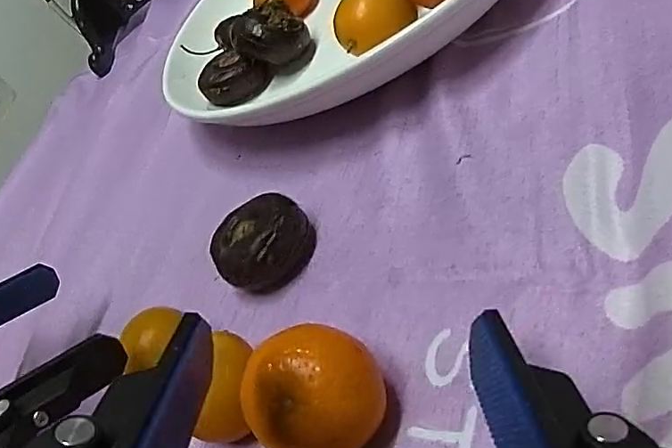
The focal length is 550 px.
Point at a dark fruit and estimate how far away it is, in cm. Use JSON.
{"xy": [262, 241], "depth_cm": 20.0}
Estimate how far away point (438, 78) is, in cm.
23.1
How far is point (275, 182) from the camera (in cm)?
25.2
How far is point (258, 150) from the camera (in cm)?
27.6
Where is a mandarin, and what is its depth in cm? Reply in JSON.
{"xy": [314, 394], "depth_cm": 13.3}
